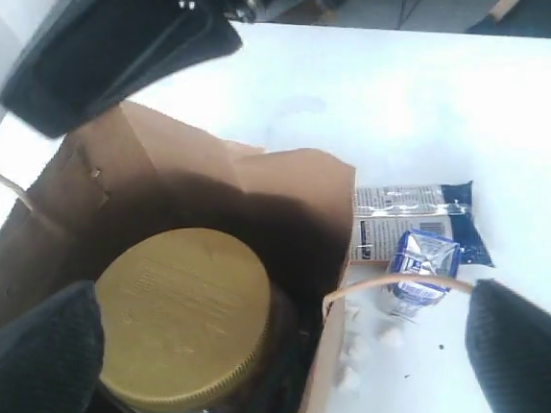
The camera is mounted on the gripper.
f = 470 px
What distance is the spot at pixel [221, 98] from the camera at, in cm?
~63.0 cm
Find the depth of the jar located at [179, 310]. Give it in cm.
~22.8 cm
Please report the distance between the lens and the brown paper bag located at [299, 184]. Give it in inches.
~10.0 in
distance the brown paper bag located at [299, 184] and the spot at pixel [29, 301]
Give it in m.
~0.155 m
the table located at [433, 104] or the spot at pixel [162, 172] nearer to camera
The spot at pixel [162, 172]
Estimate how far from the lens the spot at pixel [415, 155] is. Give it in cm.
~55.1 cm
